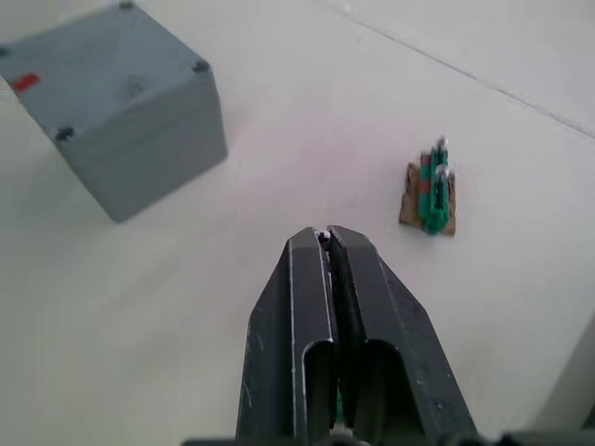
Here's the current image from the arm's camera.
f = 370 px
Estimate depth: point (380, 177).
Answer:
Close to 20.3 centimeters.
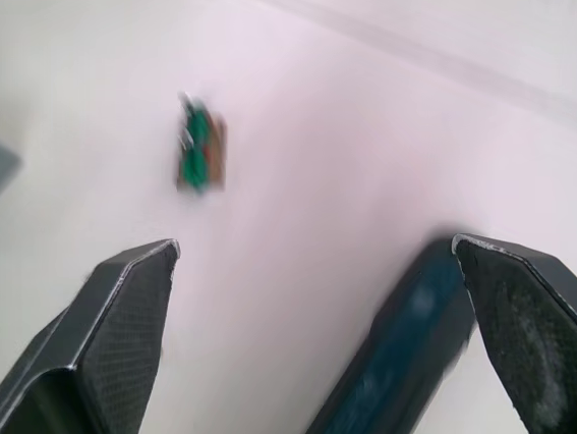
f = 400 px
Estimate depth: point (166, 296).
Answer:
Close to 9.6 centimeters.
